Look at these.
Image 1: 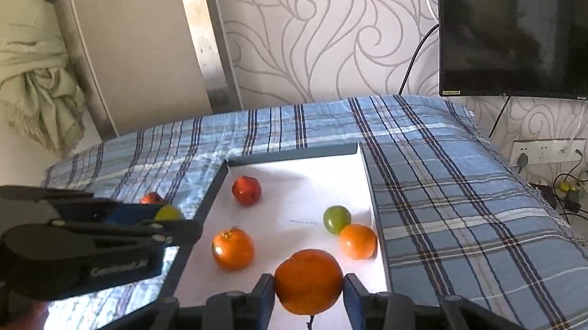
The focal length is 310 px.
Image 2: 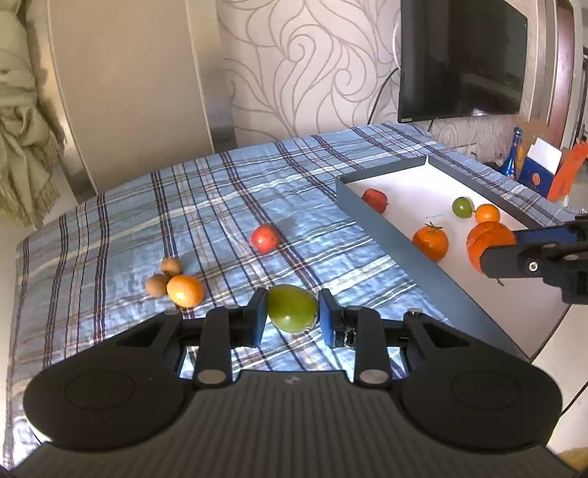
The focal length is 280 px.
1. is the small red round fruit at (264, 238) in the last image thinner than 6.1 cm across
Yes
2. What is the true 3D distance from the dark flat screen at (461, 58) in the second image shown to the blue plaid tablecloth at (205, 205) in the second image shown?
The distance is about 89.0 cm.
